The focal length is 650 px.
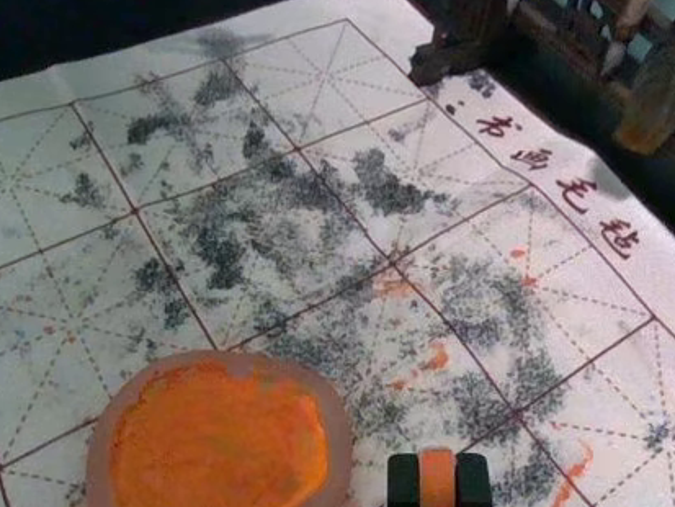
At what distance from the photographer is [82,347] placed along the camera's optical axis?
0.31 m

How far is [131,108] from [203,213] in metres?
0.10

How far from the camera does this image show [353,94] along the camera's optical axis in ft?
1.37

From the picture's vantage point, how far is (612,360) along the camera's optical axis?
0.30 meters

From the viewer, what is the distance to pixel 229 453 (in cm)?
25.2

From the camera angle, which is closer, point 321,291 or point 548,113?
point 321,291

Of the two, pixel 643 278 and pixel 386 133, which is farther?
pixel 386 133

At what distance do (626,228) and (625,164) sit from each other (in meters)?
0.05

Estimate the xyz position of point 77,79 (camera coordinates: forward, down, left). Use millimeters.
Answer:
(419, -108, 160)

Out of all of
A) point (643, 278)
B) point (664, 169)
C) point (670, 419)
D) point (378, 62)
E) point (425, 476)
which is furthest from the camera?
point (378, 62)

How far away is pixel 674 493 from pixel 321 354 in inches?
6.65

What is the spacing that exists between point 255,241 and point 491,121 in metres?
0.17

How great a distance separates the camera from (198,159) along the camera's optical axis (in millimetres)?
381

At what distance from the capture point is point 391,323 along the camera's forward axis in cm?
31.4

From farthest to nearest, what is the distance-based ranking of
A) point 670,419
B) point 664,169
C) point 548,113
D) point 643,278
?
point 548,113 → point 664,169 → point 643,278 → point 670,419

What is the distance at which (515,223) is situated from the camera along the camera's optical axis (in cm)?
34.7

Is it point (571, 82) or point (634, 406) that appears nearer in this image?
point (634, 406)

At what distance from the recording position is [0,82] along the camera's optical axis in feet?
1.36

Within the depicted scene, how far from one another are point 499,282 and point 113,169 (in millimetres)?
221

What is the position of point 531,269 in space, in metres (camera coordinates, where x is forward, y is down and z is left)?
(0.330, 0.008, -0.102)

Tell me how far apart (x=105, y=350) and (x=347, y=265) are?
121mm

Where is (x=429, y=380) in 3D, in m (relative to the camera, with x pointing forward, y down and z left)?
(0.293, 0.058, -0.042)

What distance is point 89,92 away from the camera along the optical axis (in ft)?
1.35
